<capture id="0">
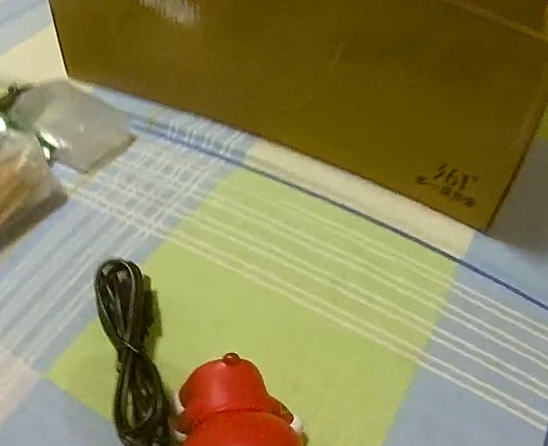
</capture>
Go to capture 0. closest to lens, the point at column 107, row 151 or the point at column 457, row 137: The point at column 457, row 137.
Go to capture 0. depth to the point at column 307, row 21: 25.5 cm.
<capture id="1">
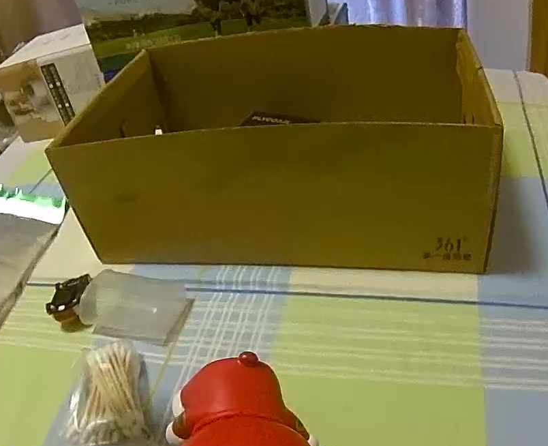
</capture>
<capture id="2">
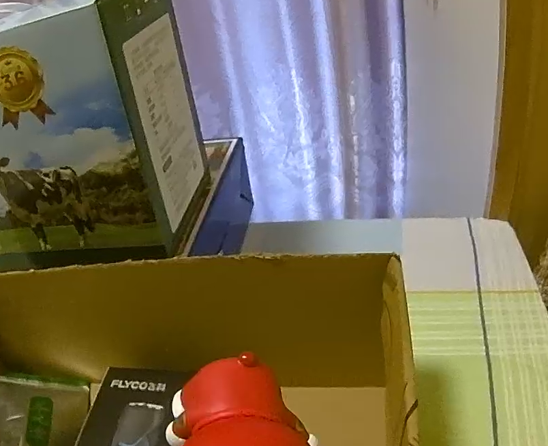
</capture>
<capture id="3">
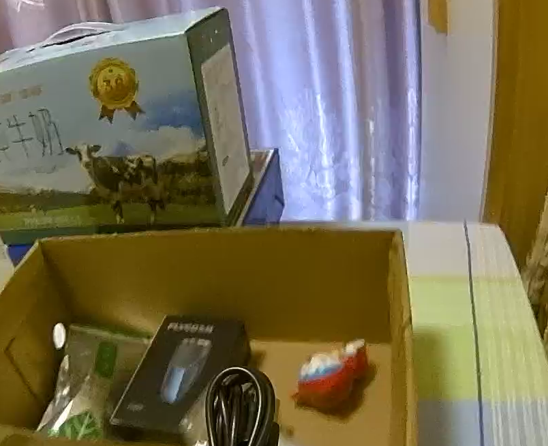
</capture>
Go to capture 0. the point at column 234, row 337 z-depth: 23.3 cm.
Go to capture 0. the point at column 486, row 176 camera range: 26.3 cm.
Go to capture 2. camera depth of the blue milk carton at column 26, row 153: 32.6 cm.
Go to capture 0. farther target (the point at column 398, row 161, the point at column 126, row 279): The point at column 398, row 161.
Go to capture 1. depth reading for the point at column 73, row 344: 38.3 cm.
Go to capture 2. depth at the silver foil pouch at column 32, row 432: 31.5 cm.
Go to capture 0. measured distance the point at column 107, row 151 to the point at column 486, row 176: 23.3 cm.
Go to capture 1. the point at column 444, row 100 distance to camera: 50.0 cm.
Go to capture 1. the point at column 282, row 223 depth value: 38.2 cm.
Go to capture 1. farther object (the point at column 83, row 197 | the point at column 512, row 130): The point at column 512, row 130.
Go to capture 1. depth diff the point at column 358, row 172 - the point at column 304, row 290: -5.2 cm.
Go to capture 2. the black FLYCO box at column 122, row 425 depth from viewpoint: 31.1 cm.
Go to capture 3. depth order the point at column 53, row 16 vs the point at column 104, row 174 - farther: The point at column 53, row 16.
